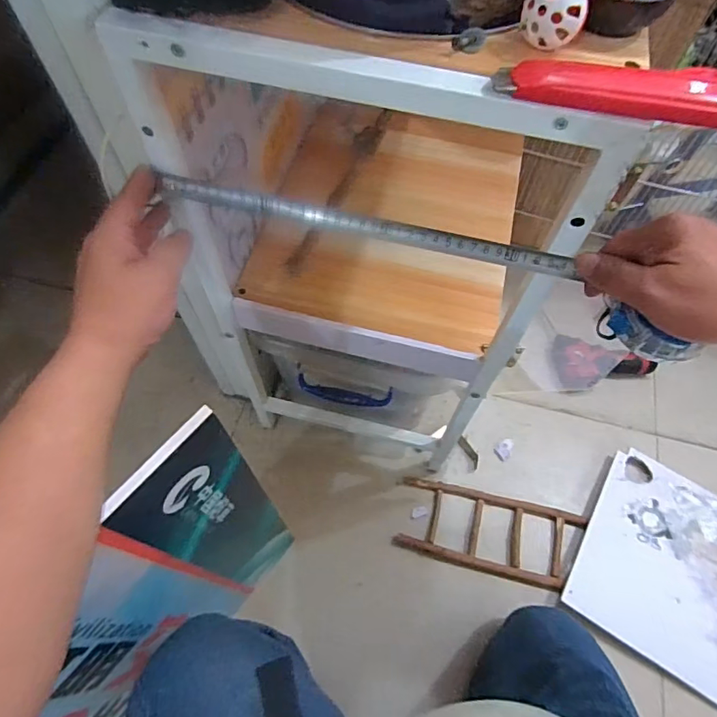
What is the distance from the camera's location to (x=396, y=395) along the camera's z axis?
0.761 m

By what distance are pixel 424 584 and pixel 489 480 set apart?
0.220 meters

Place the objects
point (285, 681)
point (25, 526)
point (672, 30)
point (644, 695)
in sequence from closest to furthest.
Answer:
point (25, 526)
point (285, 681)
point (672, 30)
point (644, 695)

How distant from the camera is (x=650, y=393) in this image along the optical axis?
0.993 meters

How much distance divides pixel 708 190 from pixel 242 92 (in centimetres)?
115.2

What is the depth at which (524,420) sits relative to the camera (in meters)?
0.965

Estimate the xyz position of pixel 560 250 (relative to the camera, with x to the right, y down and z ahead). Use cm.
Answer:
(15.1, -8.1, 37.2)

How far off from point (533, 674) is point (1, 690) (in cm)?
58.3

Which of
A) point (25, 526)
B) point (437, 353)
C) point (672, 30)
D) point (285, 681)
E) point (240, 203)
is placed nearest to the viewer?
point (25, 526)

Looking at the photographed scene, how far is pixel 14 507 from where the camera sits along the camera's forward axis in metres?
0.277

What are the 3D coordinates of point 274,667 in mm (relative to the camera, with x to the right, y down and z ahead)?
(-78, 290, 485)

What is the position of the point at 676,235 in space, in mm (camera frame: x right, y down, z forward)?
(200, -78, 314)

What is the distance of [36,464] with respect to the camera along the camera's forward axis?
0.292 meters

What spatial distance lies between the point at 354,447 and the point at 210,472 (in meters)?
0.545

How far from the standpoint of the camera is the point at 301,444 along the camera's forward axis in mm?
950

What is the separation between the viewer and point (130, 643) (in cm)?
49.8

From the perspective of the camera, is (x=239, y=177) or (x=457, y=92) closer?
(x=457, y=92)

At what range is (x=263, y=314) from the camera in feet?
2.007

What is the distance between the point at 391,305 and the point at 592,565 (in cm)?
57.0

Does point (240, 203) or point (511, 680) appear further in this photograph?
point (511, 680)

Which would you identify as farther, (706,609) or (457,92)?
(706,609)

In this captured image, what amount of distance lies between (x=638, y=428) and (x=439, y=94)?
909mm

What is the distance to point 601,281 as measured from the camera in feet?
1.162
